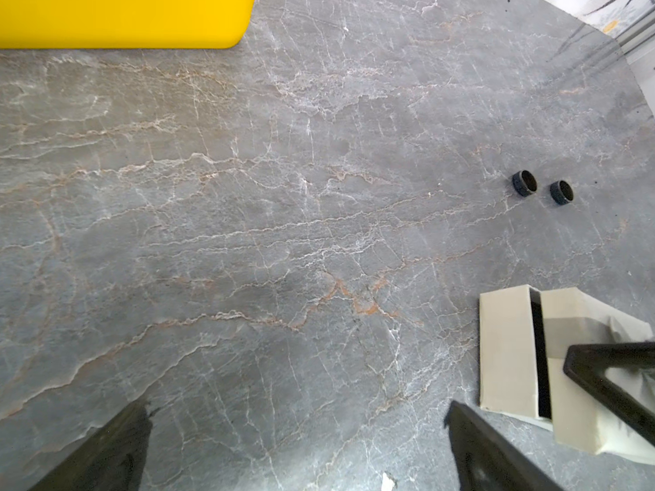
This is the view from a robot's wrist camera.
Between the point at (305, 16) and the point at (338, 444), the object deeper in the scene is the point at (305, 16).
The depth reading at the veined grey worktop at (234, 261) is 149 millimeters.
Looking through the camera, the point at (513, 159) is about 301 millimeters away.
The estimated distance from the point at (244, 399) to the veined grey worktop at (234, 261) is 62 millimeters.
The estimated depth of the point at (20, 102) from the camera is 122 millimeters.
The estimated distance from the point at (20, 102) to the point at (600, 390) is 293 millimeters.
